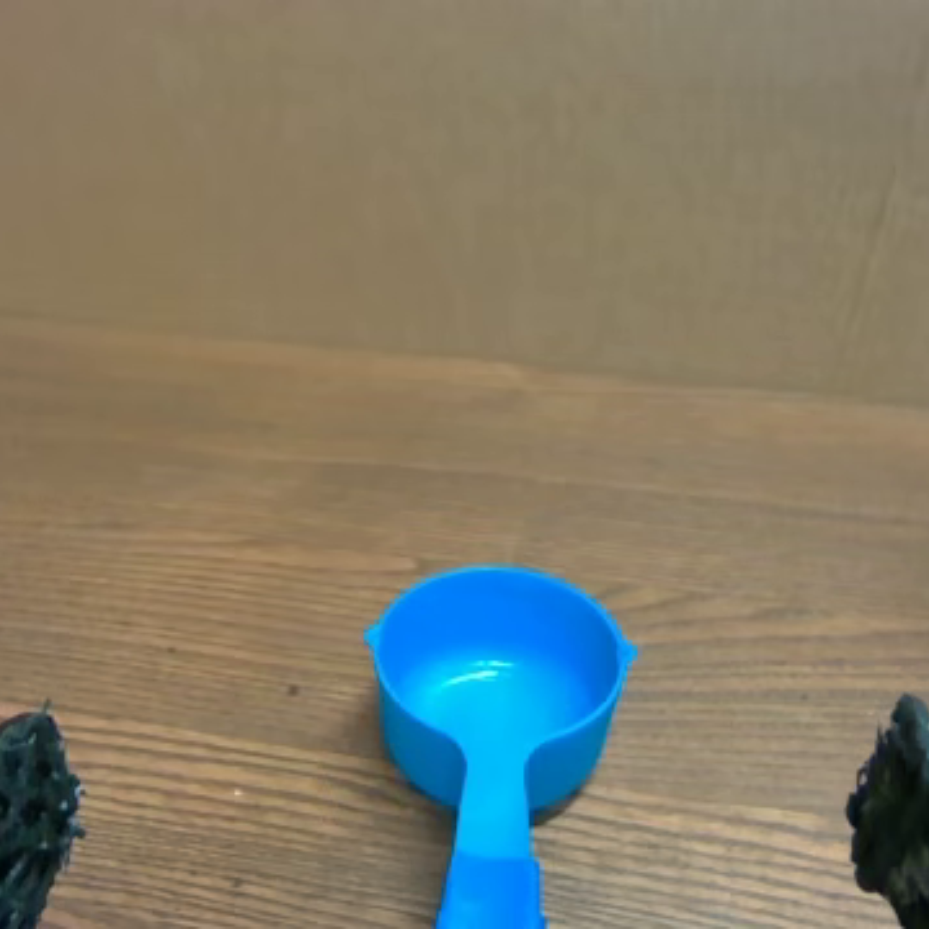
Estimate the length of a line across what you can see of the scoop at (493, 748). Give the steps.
Physical span ≈ 7.0 cm
Endpoints: (399, 765), (608, 729)
Span in pixels = √((608 - 399)² + (765 - 729)²) = 212 px
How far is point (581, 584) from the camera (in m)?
0.398
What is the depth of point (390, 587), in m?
0.392
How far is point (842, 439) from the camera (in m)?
0.543
